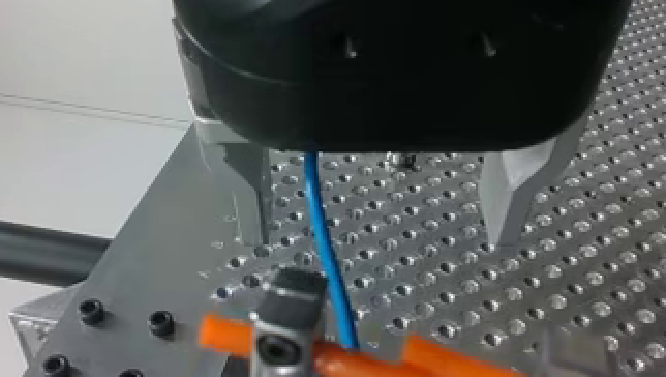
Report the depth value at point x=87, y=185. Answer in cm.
Around 141.0 cm
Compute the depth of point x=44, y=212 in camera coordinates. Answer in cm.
Around 133.4 cm
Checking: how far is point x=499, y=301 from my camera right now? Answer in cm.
Around 29.3 cm
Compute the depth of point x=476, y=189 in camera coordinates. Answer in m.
Around 0.360 m
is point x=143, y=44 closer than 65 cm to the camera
Nope
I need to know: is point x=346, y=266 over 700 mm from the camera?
Nope
